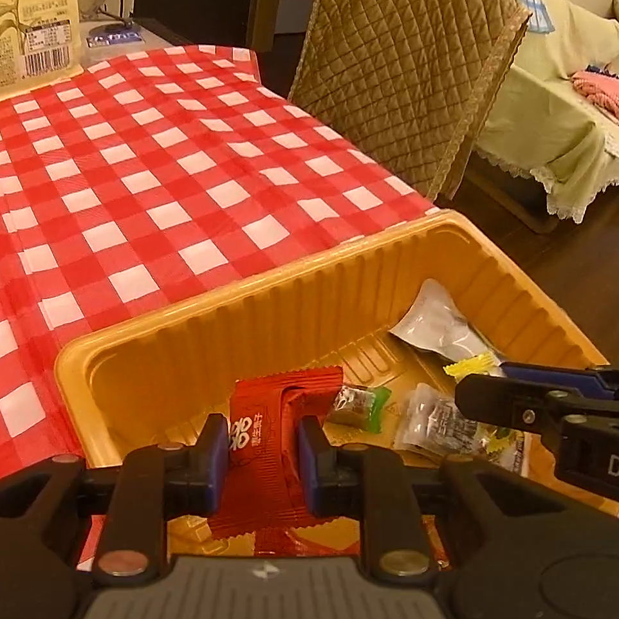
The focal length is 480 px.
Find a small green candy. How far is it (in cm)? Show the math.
Position in the image: (361, 407)
Edges: (353, 427), (363, 387)
Span in pixels = √((363 - 353)² + (427 - 387)²) = 41 px
Actual span ≈ 2.4 cm
Depth = focal length · actual span / span in pixels = 480 · 2.4 / 41 = 28.1 cm
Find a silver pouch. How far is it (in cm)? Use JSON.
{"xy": [439, 330], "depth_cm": 30.4}
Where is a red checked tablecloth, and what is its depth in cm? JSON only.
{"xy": [85, 172], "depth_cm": 40.5}
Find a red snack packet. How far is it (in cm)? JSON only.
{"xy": [271, 417], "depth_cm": 13.9}
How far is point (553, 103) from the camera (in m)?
1.440
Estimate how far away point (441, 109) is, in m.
0.770
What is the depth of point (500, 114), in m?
1.659
